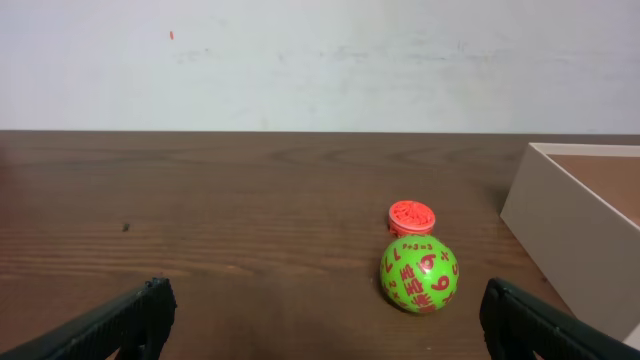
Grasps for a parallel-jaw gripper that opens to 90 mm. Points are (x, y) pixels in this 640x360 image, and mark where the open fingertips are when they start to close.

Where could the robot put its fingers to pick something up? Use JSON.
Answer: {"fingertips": [[373, 262], [463, 284]]}

